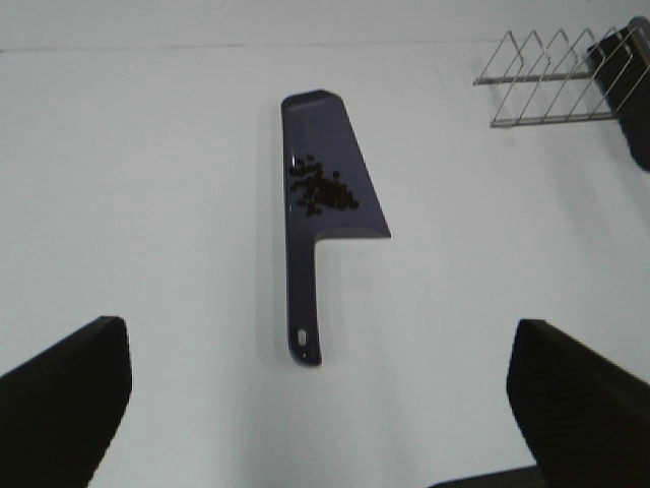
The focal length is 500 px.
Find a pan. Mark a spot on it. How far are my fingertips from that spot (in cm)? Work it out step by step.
Where the fingertips would meet: pixel (322, 353), depth ≈ 12.1 cm
Pan: pixel (330, 131), depth ≈ 61.7 cm
Ahead = object depth - fingertip depth = 61.7 - 12.1 = 49.6 cm
Right of the fingertips ≈ 0.9 cm
Down from the fingertips ≈ -14.3 cm
Total distance = √(ahead² + right² + down²) = √(49.6² + 0.9² + (-14.3)²) = 51.6 cm
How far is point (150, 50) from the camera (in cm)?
65.5
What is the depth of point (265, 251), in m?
0.52
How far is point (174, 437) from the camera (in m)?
0.43
